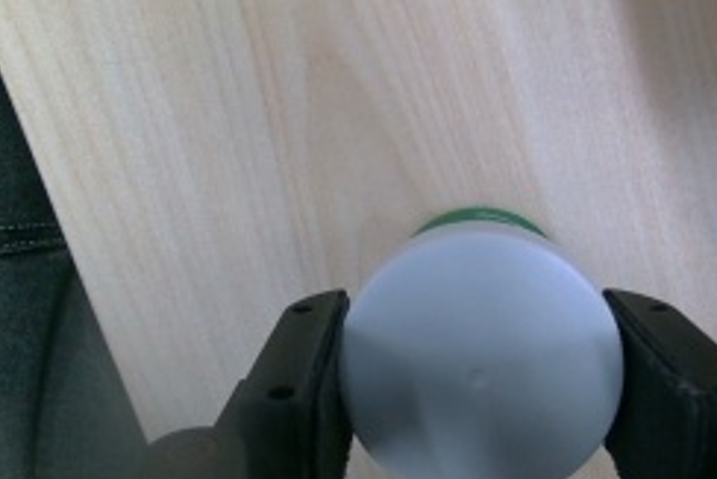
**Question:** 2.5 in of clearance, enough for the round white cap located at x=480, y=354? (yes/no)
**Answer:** yes

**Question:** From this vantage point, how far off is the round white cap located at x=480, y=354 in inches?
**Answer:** Its depth is about 3.4 in.

